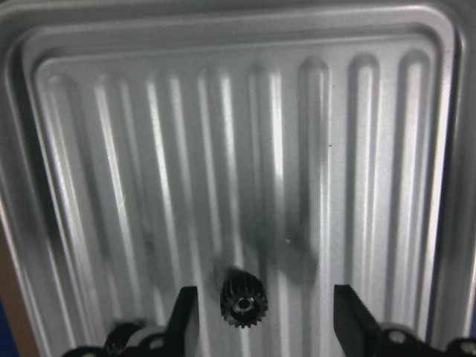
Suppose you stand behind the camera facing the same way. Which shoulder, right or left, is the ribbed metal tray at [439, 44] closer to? right
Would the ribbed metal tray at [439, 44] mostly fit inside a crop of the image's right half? yes
